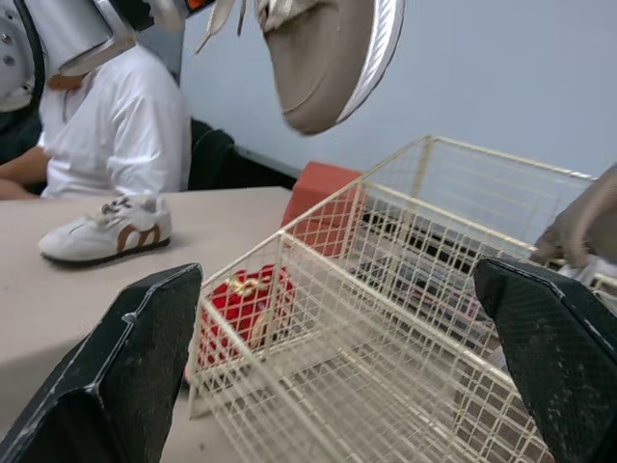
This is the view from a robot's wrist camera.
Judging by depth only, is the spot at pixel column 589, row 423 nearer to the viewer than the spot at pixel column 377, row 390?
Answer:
yes
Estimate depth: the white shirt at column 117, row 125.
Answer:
Relative to the camera, the white shirt at column 117, row 125 sits at a depth of 32.6 in.
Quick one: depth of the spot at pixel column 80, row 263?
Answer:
The distance between the lens and the spot at pixel column 80, row 263 is 17.4 in.
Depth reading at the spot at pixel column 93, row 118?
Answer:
In camera coordinates, the spot at pixel column 93, row 118 has a depth of 33.0 in.
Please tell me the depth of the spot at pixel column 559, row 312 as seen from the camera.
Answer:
The distance from the camera to the spot at pixel column 559, row 312 is 2.7 in.
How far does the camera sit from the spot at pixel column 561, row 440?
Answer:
The spot at pixel column 561, row 440 is at a depth of 2.7 in.
